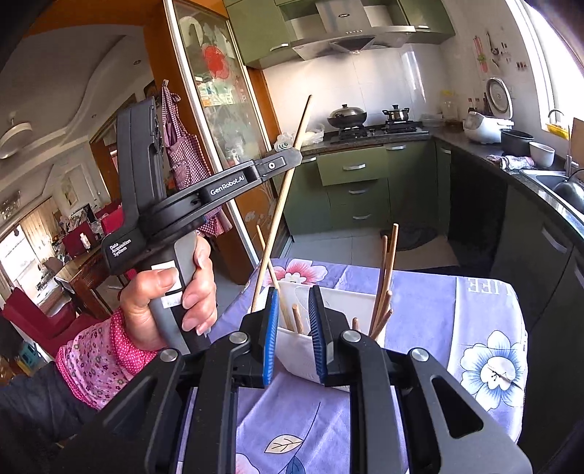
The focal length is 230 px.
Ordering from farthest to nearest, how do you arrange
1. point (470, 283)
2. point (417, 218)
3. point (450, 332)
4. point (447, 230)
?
point (417, 218) > point (447, 230) > point (470, 283) > point (450, 332)

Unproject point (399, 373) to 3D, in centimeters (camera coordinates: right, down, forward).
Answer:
(3.8, 4.7, 6.2)

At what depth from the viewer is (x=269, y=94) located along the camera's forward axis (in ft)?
5.962

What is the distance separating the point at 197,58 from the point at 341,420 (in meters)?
1.655

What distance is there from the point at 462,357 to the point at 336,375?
32.4 centimetres

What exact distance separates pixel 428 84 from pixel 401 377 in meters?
2.324

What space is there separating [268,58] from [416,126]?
133.1cm

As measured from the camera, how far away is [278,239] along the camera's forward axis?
182.7 centimetres

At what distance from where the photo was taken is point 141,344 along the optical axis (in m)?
0.149

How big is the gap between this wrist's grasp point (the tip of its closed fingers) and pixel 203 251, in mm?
76

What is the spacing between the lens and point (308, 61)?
1.554 m

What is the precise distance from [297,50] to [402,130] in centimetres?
99.9

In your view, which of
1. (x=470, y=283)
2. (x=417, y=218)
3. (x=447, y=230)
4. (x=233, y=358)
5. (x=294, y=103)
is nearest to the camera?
(x=233, y=358)

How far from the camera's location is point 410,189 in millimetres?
1473

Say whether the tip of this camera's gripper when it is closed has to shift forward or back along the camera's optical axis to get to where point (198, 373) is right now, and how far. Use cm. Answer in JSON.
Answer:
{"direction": "back", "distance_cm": 6.2}

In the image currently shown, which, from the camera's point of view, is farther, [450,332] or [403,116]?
[403,116]

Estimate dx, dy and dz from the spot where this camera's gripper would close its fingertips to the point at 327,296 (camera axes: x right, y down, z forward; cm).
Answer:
(4.0, 2.5, 10.9)

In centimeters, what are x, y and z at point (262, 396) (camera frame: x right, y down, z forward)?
(-4.4, 24.3, 28.7)

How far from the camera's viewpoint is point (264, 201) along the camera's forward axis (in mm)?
1640

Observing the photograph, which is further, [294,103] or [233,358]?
[294,103]

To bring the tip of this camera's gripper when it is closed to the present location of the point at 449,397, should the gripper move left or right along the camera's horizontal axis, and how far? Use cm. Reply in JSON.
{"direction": "right", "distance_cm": 4.9}

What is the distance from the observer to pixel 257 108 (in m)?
1.626

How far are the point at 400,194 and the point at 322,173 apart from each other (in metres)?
0.615

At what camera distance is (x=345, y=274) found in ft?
1.580

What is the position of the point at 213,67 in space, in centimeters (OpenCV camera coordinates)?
(-50.2, -112.6, 107.5)

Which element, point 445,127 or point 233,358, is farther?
point 445,127

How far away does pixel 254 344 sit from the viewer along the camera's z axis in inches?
3.23
